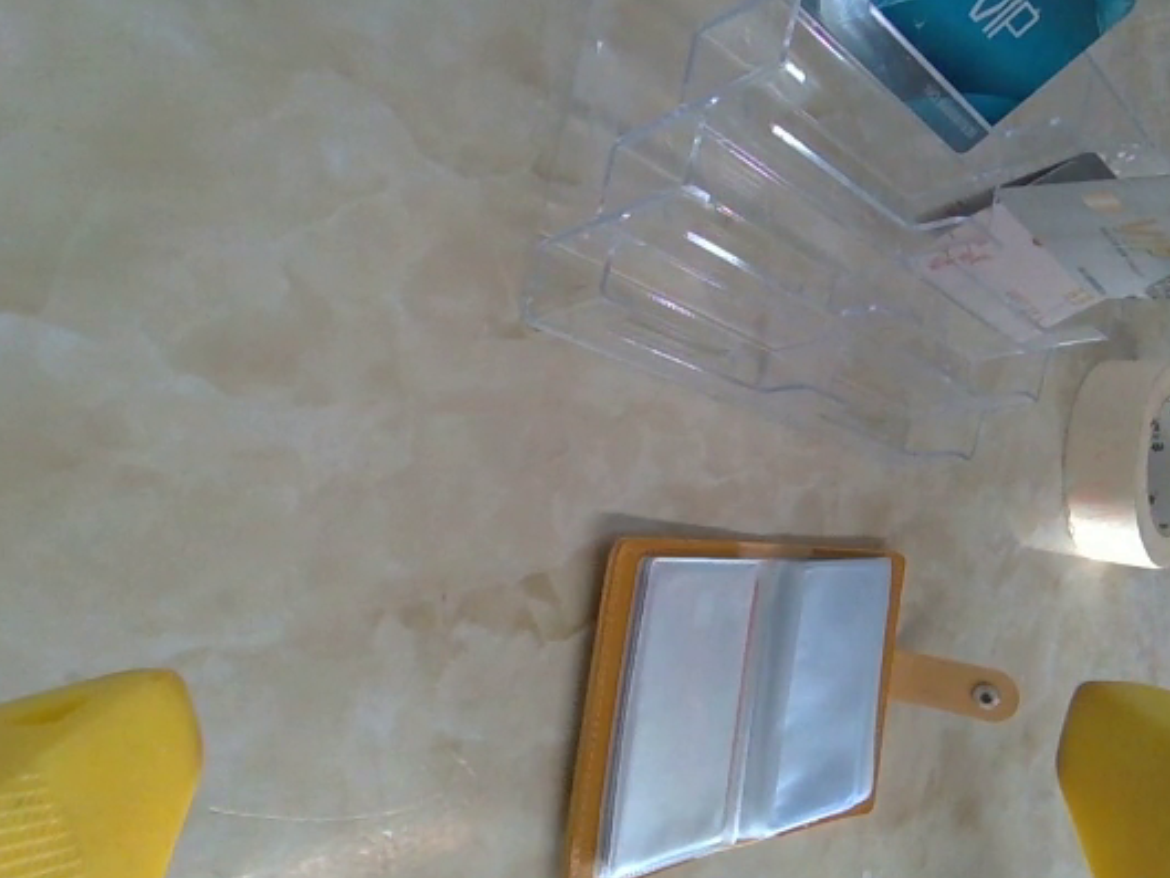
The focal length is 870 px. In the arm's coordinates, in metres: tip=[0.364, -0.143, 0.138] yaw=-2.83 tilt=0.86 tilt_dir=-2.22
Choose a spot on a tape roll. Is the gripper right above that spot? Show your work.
Tape roll: at (1133, 430)
Going straight down, the gripper lands at: (224, 562)
Gap right in the picture ≈ 0.443 m
Gap up in the picture ≈ 0.021 m
Picture right, in the arm's axes = (cos(yaw), sin(yaw)) = (cos(-2.83), sin(-2.83)) = (-0.952, -0.307)
Picture up, in the arm's axes = (-sin(yaw), cos(yaw)) = (0.307, -0.952)
Move = gap right × picture right + gap up × picture up = 0.443 × (-0.952, -0.307) + 0.021 × (0.307, -0.952) = (-0.415, -0.156) m
Target = tip + move = (0.364, -0.143) + (-0.415, -0.156) = (-0.051, -0.299) m
Distance to move = √((-0.415)² + (-0.156)²) = 0.443 m
Lined up (within 0.02 m)? 0.443 ≥ 0.02, so no
